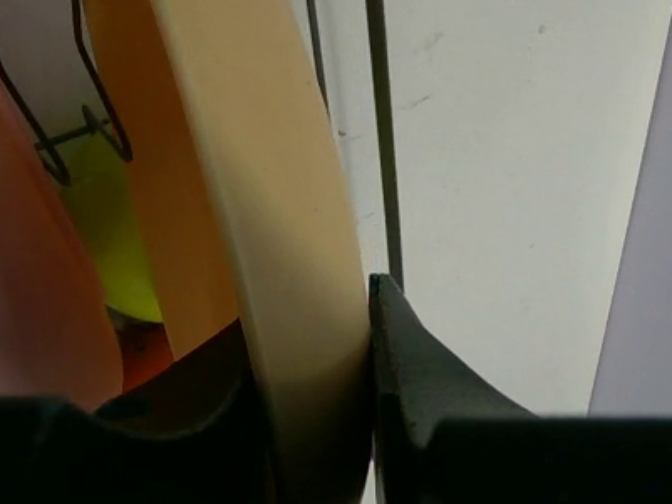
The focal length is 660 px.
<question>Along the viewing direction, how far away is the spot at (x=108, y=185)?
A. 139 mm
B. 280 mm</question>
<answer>B.</answer>
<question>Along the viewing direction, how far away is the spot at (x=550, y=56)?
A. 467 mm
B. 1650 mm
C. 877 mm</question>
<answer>A.</answer>
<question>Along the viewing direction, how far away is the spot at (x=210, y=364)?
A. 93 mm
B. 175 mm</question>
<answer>A.</answer>
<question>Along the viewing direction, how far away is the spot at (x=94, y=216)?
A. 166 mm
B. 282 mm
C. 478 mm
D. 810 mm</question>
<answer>B.</answer>
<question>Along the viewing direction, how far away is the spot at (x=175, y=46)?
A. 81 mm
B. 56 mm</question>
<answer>A.</answer>
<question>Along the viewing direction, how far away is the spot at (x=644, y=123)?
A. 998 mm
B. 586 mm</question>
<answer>B.</answer>
